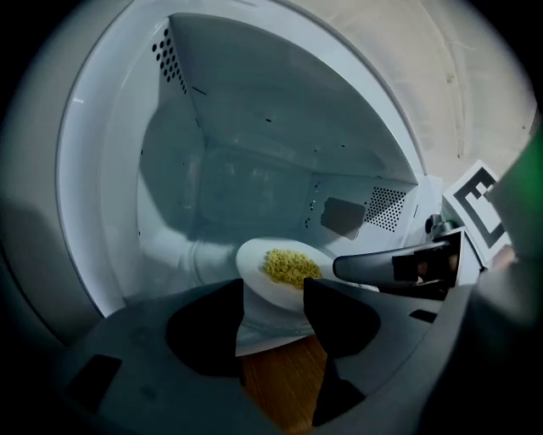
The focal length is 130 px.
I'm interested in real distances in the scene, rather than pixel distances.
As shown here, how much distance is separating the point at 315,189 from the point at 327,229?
0.377ft

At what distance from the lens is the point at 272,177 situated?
29.9 cm

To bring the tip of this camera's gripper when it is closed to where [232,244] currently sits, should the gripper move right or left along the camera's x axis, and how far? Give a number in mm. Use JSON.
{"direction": "left", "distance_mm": 80}

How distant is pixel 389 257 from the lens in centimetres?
8.4

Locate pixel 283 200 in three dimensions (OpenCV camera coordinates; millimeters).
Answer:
(26, -45, 331)

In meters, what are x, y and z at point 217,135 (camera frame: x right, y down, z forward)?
(-0.094, -0.136, 0.182)

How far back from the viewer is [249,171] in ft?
0.898

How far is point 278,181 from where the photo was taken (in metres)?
0.308

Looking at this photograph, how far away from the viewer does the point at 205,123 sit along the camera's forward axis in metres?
0.135

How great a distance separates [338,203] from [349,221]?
0.050 m

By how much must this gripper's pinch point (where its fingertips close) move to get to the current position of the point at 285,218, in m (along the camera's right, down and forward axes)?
(0.024, -0.049, 0.241)

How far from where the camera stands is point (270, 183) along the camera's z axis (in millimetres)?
303

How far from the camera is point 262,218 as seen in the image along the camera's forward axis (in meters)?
0.325

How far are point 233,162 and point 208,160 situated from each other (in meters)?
0.053

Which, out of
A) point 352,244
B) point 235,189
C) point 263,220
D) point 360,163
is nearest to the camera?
point 360,163

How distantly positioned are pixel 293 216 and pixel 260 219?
0.096 meters

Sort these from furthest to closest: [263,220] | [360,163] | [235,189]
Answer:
[263,220] → [235,189] → [360,163]

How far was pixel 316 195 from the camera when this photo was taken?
0.326 metres

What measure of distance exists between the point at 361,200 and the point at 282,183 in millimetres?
183

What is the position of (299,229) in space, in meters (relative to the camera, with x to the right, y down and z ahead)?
(0.073, 0.036, 0.364)

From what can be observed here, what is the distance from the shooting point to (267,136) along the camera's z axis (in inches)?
7.23

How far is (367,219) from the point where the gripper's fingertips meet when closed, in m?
0.187

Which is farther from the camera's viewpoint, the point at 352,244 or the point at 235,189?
the point at 235,189

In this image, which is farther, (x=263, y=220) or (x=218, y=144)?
(x=263, y=220)

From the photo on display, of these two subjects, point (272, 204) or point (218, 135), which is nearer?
point (218, 135)

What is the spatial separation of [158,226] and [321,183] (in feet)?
1.102
